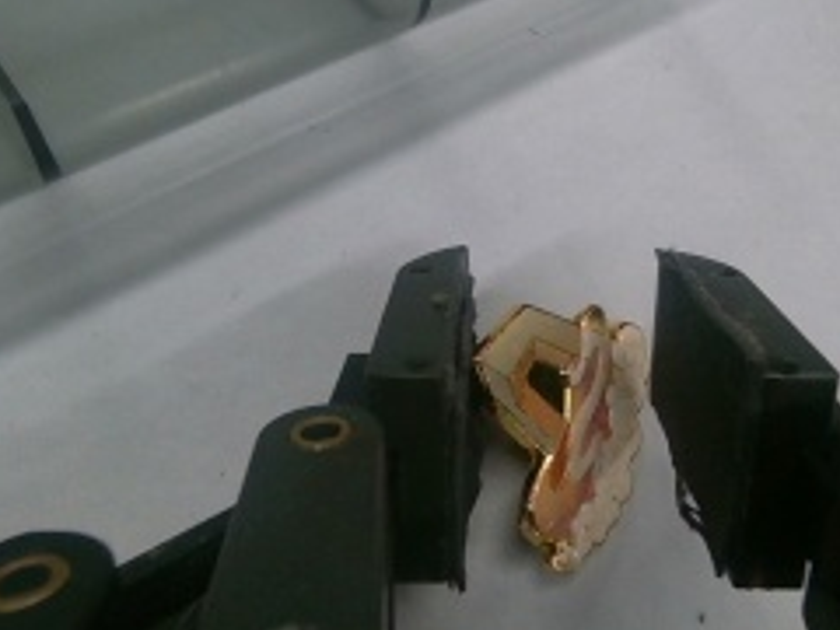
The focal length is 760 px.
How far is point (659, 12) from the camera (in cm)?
15.0
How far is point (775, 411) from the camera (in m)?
0.07
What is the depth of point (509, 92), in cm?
13.4
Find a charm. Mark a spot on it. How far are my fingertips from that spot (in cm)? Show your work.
Where the fingertips would meet: at (554, 318), depth ≈ 11.2 cm
Charm: at (561, 365), depth ≈ 10.6 cm
Forward = object depth - fingertip depth = 10.6 - 11.2 = -0.6 cm
Right of the fingertips ≈ 0.1 cm
Down from the fingertips ≈ 0.7 cm
Total distance = sqrt(forward^2 + right^2 + down^2) = sqrt((-0.6)^2 + 0.1^2 + 0.7^2) = 0.9 cm
